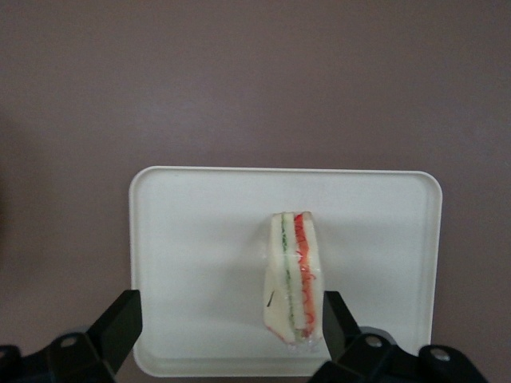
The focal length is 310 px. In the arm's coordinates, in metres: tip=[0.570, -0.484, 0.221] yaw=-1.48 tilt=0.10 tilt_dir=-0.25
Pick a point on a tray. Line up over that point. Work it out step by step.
Tray: at (200, 219)
Spot straight below the gripper: (240, 226)
Offset right in the image ≈ -0.049 m
Offset up in the image ≈ 0.009 m
Image right, in the arm's axes = (cos(yaw), sin(yaw)) = (cos(-1.48), sin(-1.48)) = (0.091, -0.996)
Image up, in the arm's axes = (-sin(yaw), cos(yaw)) = (0.996, 0.091)
Move = offset right × image right + offset up × image up = -0.049 × (0.091, -0.996) + 0.009 × (0.996, 0.091) = (0.005, 0.050) m
Target = tip + move = (0.570, -0.484) + (0.005, 0.050) = (0.575, -0.434) m
Distance to move = √(0.005² + 0.050²) = 0.050 m
Lined up before the move (within 0.02 m)? 0.050 ≥ 0.02, so no
